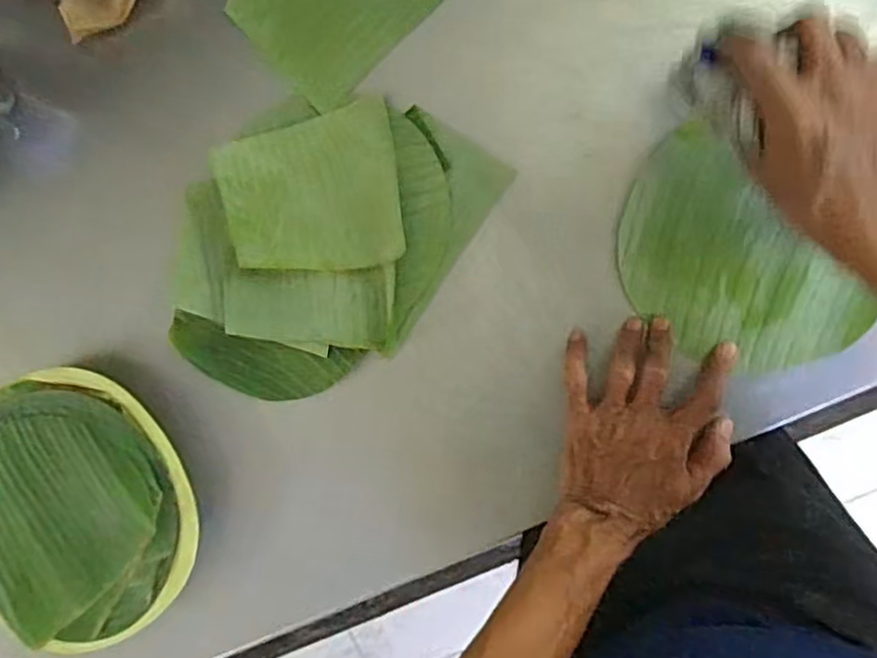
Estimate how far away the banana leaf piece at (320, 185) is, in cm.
53.5
